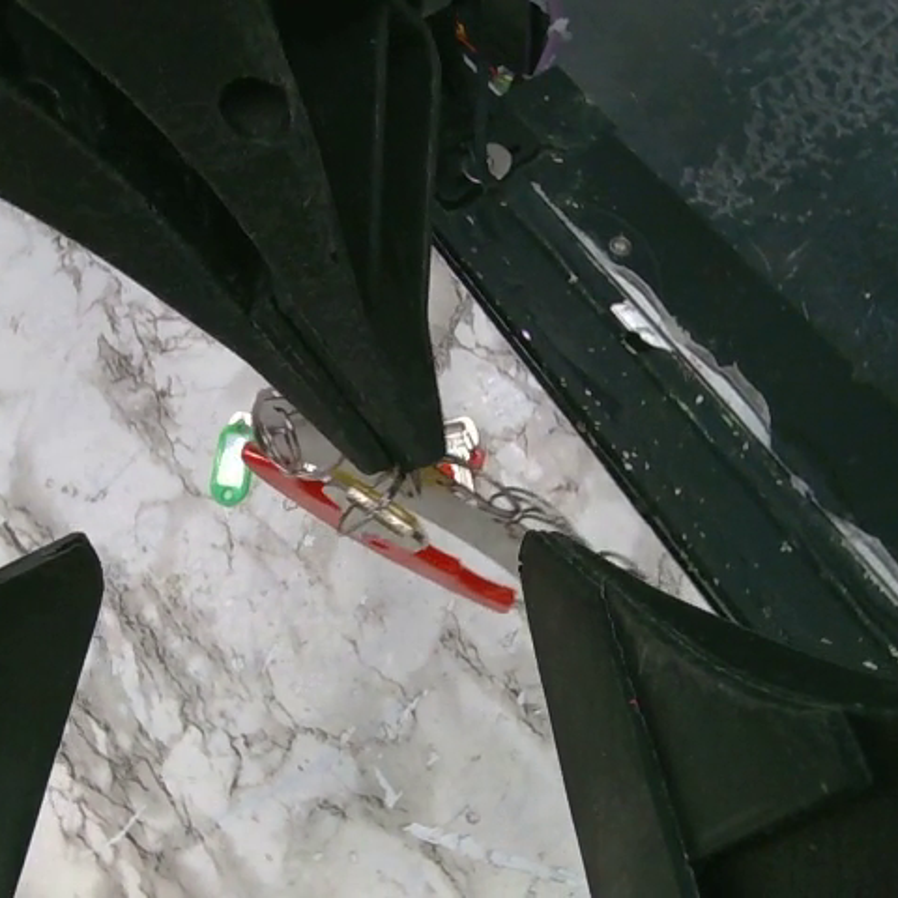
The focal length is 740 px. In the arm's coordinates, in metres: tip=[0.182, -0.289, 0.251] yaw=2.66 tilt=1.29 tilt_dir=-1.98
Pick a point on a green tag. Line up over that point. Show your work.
Green tag: pixel (223, 476)
Where the gripper would land: (440, 681)
Gap right in the image ~ -0.115 m
Gap up in the image ~ 0.115 m
Image right, in the arm's axes = (cos(yaw), sin(yaw)) = (cos(2.66), sin(2.66)) = (-0.886, 0.463)
Image up, in the arm's axes = (-sin(yaw), cos(yaw)) = (-0.463, -0.886)
Move = gap right * image right + gap up * image up = -0.115 * (-0.886, 0.463) + 0.115 * (-0.463, -0.886) = (0.049, -0.155) m
New position = tip + move = (0.182, -0.289) + (0.049, -0.155) = (0.231, -0.444) m
Length of the move = sqrt(0.049**2 + (-0.155)**2) = 0.163 m
Lined up already (within 0.02 m)? 0.163 >= 0.02, so no
